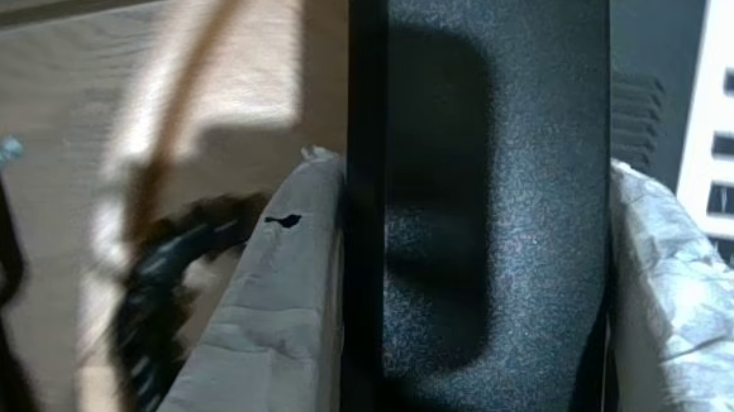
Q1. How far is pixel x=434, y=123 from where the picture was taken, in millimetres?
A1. 91 mm

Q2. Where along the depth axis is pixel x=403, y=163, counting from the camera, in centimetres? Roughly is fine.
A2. 9 cm

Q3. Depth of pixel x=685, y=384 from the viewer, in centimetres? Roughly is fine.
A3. 7 cm

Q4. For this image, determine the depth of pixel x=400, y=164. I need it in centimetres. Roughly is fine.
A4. 9 cm

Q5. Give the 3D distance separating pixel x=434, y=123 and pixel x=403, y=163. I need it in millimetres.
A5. 6 mm

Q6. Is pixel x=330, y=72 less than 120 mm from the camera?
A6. nope

